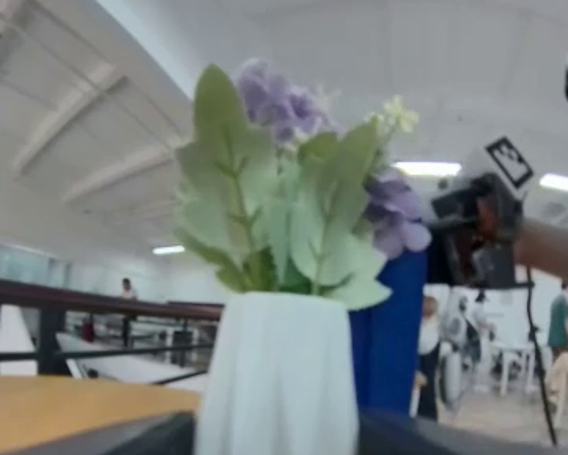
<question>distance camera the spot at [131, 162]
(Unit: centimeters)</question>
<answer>396.7 cm</answer>
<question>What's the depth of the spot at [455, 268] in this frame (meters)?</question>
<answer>0.224 m</answer>
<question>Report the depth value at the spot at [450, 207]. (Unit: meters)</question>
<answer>0.193 m</answer>
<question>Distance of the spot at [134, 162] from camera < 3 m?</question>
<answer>no</answer>
